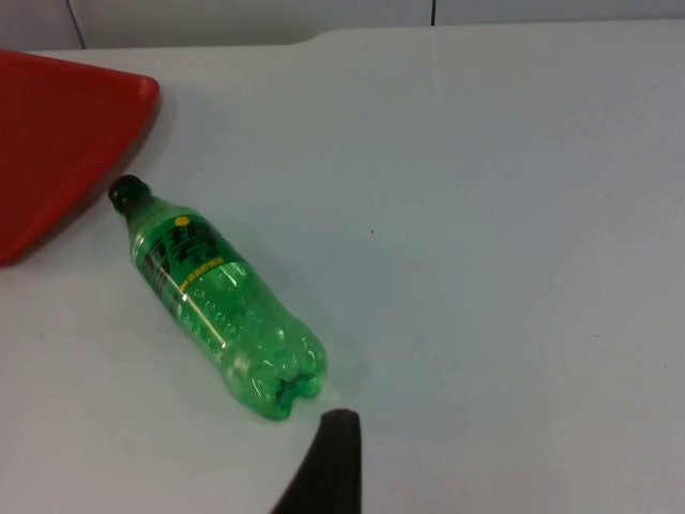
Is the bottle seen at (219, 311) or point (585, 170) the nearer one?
the bottle seen at (219, 311)

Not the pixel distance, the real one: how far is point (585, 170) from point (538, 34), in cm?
21.6 centimetres

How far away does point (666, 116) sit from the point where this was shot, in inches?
23.9 inches

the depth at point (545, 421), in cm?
41.9 centimetres

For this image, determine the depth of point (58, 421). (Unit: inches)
17.1 inches

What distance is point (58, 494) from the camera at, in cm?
40.3 centimetres

